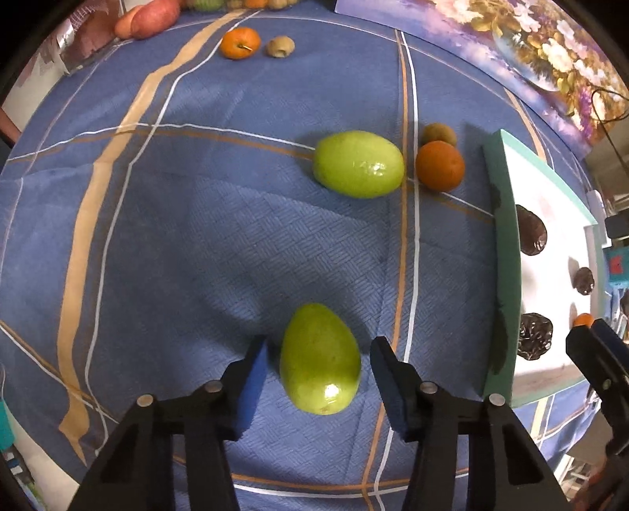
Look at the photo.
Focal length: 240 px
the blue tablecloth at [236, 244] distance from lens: 125 mm.
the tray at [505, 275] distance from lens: 136 mm.
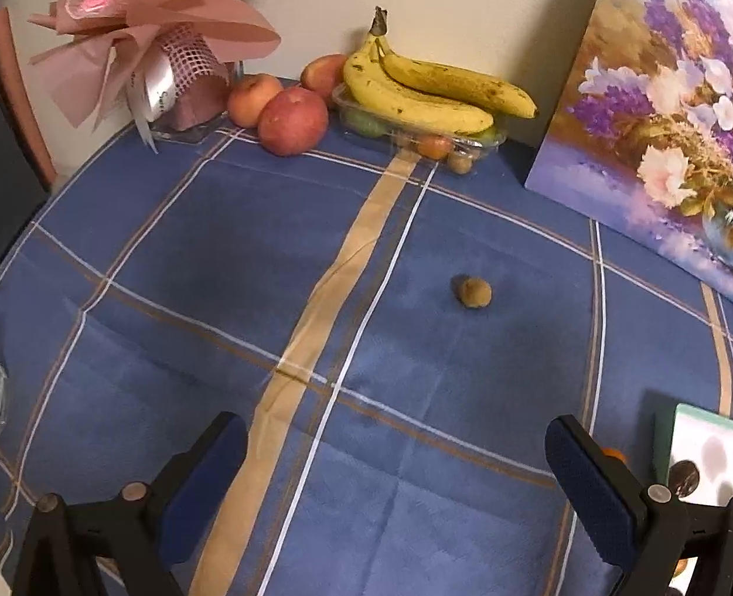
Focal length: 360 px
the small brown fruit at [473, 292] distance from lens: 270 mm.
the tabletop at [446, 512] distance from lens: 201 mm.
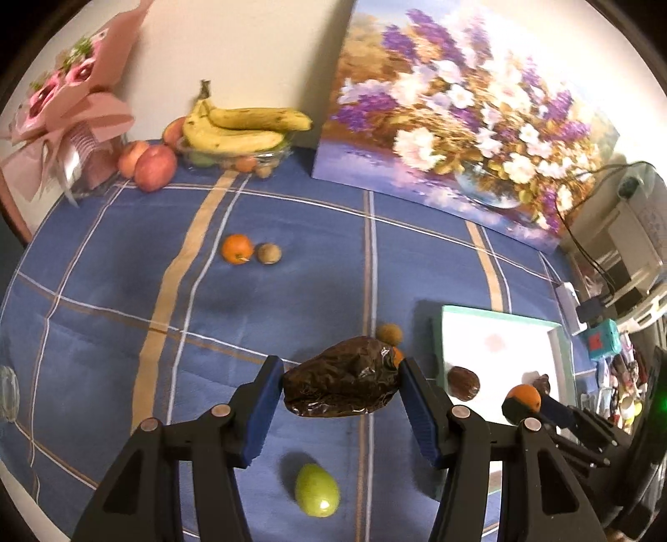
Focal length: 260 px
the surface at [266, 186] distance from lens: 353 mm.
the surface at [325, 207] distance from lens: 352 mm.
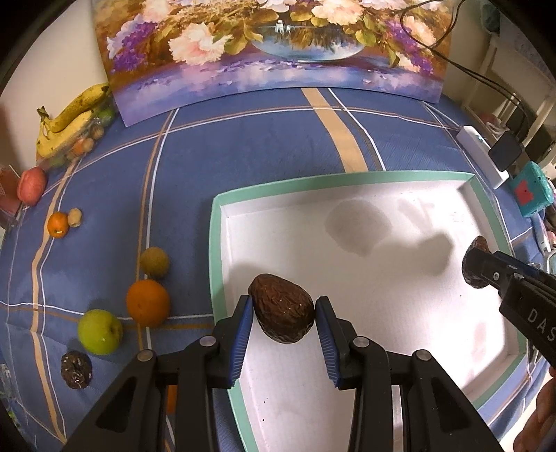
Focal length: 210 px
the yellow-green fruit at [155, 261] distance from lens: 142 mm.
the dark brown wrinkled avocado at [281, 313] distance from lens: 104 mm.
